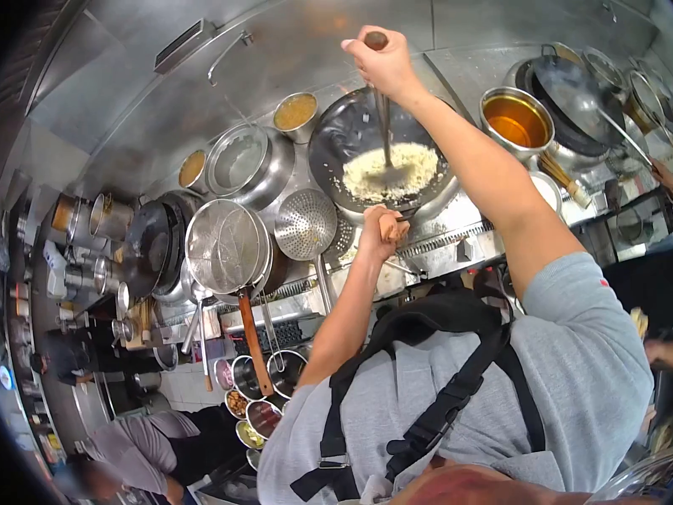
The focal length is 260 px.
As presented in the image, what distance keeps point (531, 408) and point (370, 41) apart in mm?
397

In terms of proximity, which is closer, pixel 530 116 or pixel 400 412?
pixel 400 412

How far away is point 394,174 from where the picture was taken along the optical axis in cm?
61.6

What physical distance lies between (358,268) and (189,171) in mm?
995

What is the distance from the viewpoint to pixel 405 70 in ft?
0.83

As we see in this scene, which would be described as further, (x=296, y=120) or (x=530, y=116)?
(x=296, y=120)

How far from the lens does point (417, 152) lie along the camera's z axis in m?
0.67

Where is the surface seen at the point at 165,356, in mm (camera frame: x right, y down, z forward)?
(-1189, 711, 1387)

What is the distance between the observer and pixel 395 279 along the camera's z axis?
2.308 ft

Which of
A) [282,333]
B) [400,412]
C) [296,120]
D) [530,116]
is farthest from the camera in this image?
[282,333]

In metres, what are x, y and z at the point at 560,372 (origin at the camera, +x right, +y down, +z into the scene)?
(0.172, 0.097, 0.127)

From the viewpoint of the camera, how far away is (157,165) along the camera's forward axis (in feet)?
4.14

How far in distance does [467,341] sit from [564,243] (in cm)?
16.5

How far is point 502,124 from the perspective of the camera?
593mm

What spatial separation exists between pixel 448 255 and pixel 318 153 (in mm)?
482

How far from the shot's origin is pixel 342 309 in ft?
1.56

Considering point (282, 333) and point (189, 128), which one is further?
point (282, 333)

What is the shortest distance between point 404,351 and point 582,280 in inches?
8.54

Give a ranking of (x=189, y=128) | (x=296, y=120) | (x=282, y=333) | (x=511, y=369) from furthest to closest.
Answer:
(x=282, y=333) → (x=189, y=128) → (x=296, y=120) → (x=511, y=369)

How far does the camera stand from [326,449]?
0.19 m

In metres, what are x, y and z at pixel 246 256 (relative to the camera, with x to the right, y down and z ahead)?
(-0.275, 0.012, 0.758)

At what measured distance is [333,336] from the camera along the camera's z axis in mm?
447

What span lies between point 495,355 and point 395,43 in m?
0.36
